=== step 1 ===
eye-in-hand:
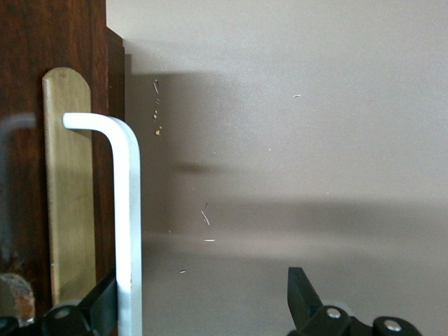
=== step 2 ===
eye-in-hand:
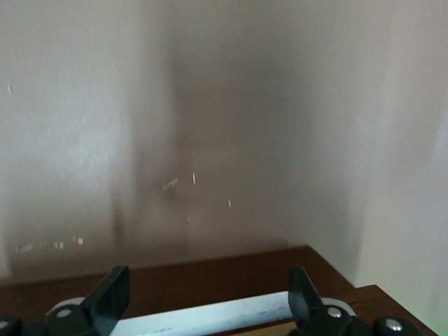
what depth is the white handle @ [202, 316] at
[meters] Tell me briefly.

About 0.205m from the camera.

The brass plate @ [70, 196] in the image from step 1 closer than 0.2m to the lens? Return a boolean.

true

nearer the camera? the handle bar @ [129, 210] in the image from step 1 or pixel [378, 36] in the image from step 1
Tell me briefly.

The nearer one is the handle bar @ [129, 210] in the image from step 1.

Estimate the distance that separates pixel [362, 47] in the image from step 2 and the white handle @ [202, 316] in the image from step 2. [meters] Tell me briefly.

Roughly 0.302m.

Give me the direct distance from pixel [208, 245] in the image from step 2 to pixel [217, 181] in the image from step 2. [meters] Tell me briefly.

That's roughly 0.073m.

